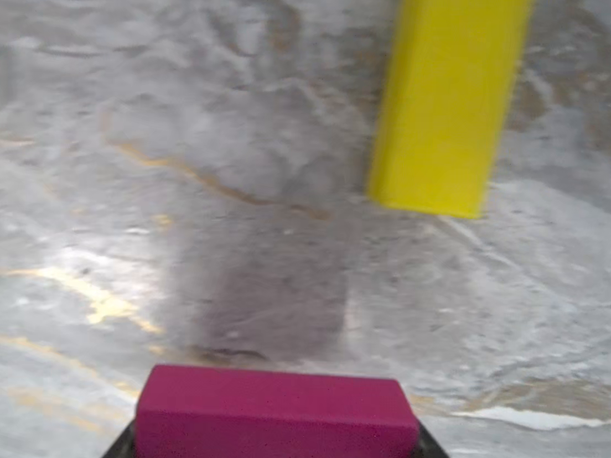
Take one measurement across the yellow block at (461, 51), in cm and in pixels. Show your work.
Physical size ≈ 3.1 cm
Opposite edges: (396, 38), (517, 62)
Apparent size = sqrt((517 - 396)^2 + (62 - 38)^2) = 123 px
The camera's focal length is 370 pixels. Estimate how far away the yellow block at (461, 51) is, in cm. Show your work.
Distance = focal length * physical size / apparent size = 370 * 3.1 / 123 = 9.3 cm
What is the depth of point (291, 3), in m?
0.102
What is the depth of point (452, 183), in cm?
10.1
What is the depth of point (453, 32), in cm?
9.3
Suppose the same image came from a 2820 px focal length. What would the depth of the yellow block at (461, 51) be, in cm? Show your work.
Distance = focal length * physical size / apparent size = 2820 * 3.1 / 123 = 71.1 cm
